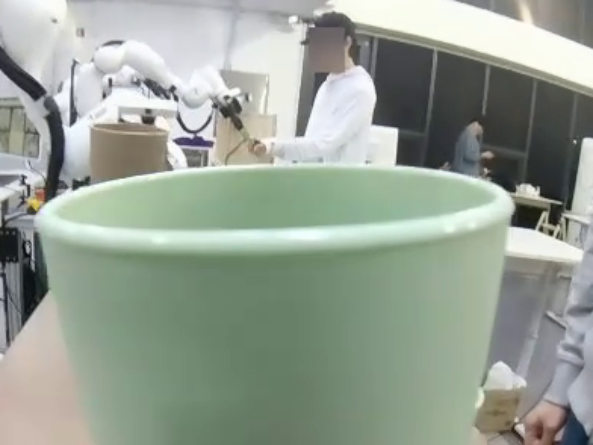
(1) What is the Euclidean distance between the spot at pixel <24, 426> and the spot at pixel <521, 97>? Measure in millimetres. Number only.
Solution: 7236
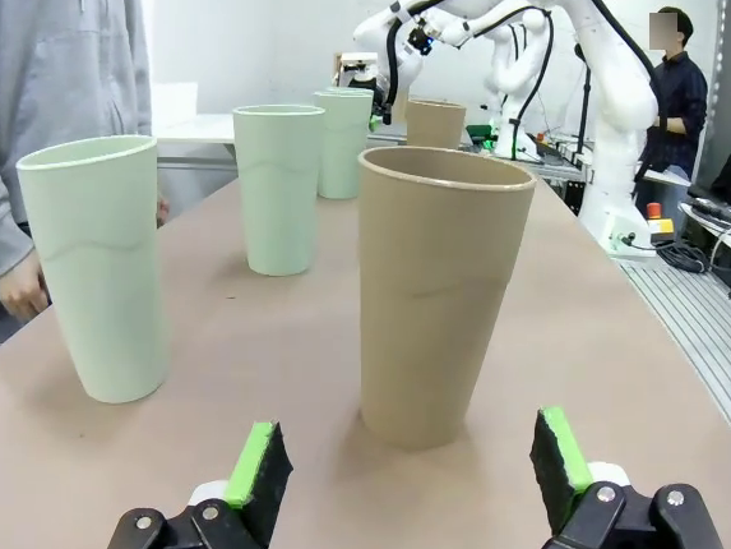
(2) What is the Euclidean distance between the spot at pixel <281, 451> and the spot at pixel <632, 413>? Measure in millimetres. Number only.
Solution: 277
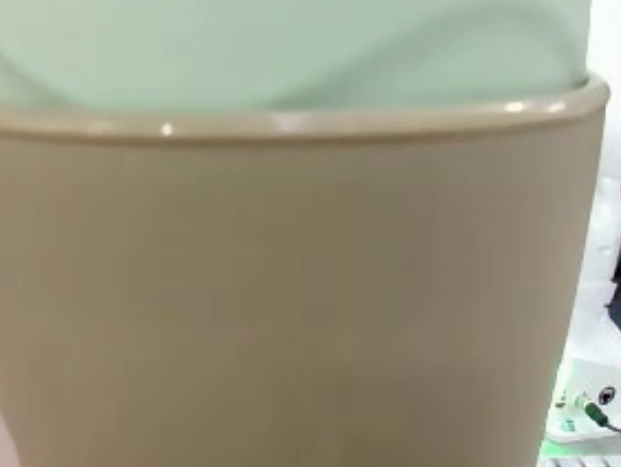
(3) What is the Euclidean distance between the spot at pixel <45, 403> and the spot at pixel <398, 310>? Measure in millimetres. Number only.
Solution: 37
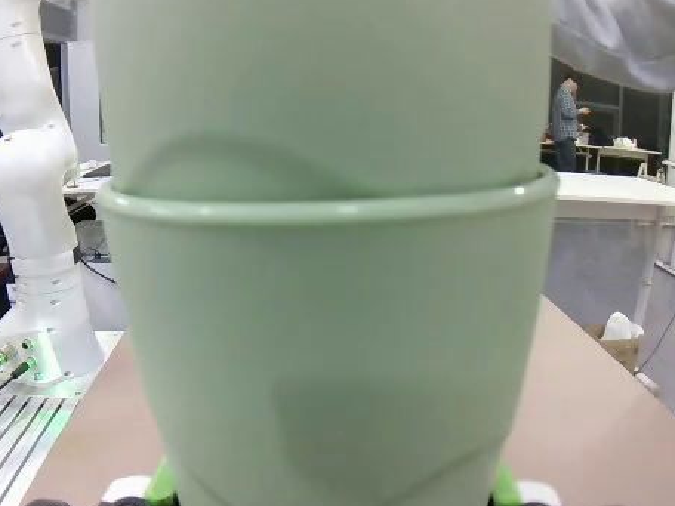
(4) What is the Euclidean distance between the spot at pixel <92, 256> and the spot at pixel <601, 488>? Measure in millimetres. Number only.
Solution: 2344
